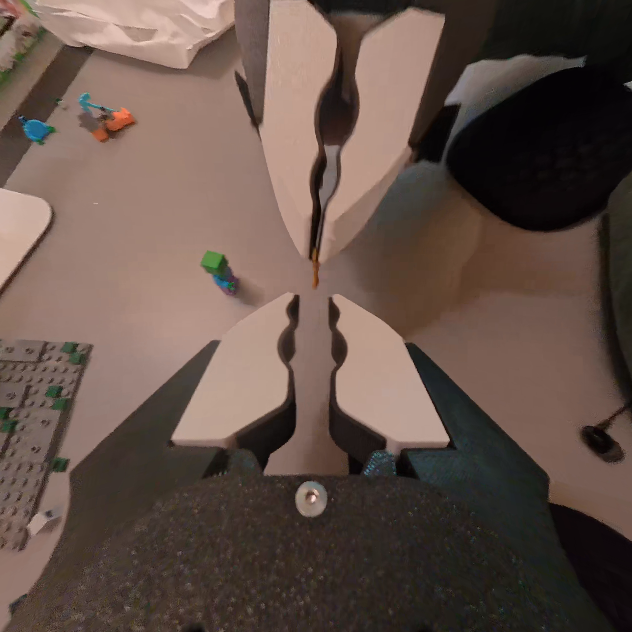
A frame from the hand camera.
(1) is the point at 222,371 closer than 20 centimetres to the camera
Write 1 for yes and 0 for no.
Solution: 1
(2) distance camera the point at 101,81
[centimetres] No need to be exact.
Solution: roughly 31 centimetres
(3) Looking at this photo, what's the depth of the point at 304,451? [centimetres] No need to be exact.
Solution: roughly 17 centimetres
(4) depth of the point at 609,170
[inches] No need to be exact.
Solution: roughly 8 inches
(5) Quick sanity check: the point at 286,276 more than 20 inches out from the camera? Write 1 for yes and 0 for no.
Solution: 0
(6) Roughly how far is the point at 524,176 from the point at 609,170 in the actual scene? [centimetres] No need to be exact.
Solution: roughly 6 centimetres
